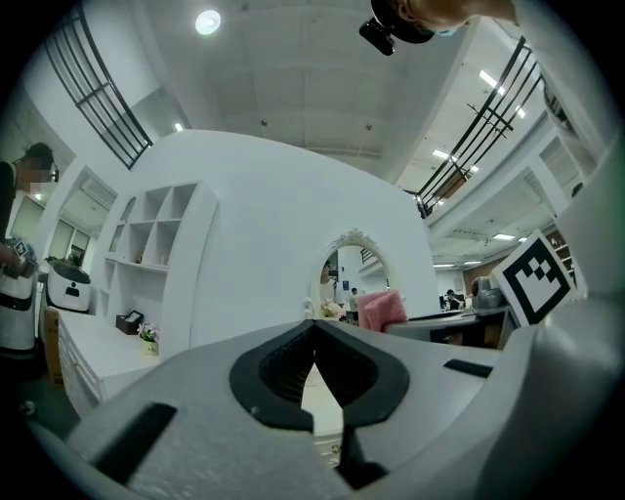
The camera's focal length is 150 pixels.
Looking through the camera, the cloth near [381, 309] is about 16 cm away.
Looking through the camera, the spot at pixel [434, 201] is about 281 cm away.
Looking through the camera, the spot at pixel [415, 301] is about 79 cm away.
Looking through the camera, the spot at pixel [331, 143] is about 399 cm away.
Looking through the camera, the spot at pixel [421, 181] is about 411 cm away.
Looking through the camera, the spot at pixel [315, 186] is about 110 cm away.
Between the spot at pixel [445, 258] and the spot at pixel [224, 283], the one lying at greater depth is the spot at pixel [445, 258].
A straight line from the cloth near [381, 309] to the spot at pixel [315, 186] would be 109 cm long.
